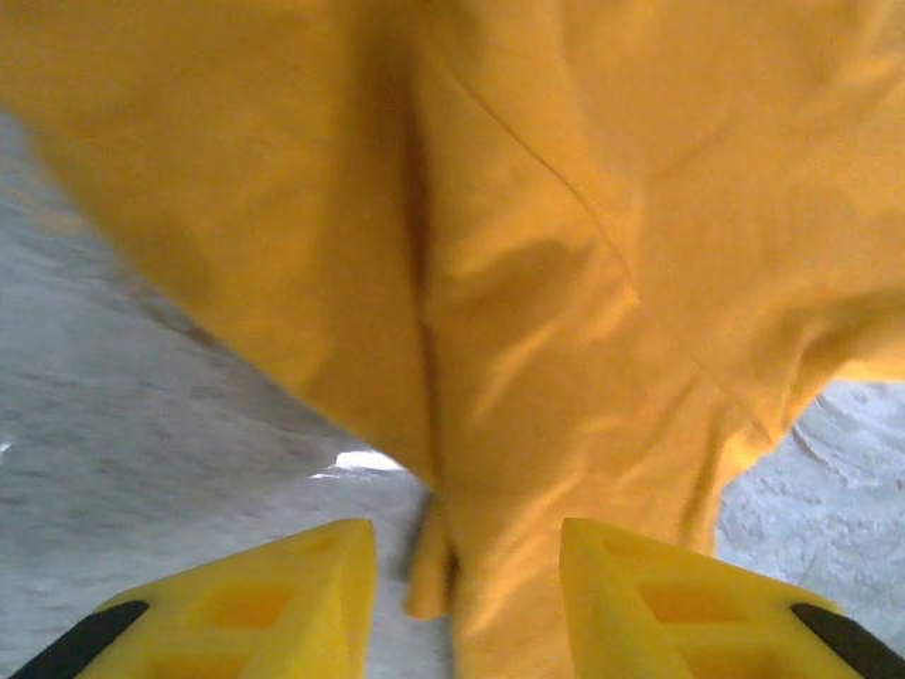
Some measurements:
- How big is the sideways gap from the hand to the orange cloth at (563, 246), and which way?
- right 16mm
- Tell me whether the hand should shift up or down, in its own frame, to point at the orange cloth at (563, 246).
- up
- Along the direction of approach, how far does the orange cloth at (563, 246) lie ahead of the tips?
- 24mm
